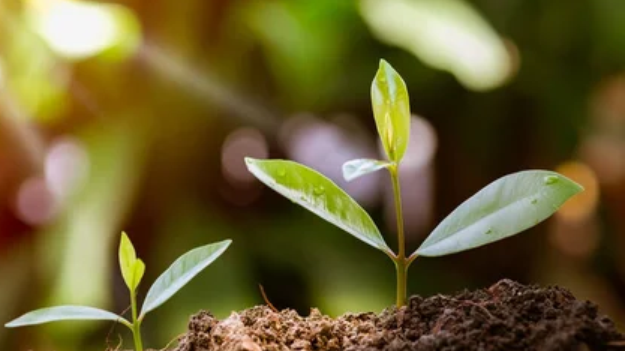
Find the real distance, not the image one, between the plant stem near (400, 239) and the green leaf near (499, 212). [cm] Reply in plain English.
distance from the plant stem near (400, 239) to the green leaf near (499, 212) is roughly 2.6cm
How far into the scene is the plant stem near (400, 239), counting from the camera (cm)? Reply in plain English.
The z-distance from the camera to the plant stem near (400, 239) is 32.8cm.
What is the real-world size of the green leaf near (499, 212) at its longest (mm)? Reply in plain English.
Taking its longest dimension, the green leaf near (499, 212) measures about 43mm.
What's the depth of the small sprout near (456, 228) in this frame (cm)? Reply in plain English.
The small sprout near (456, 228) is at a depth of 32.5cm.
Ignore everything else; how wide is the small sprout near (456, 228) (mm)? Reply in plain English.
The estimated width of the small sprout near (456, 228) is 78mm.
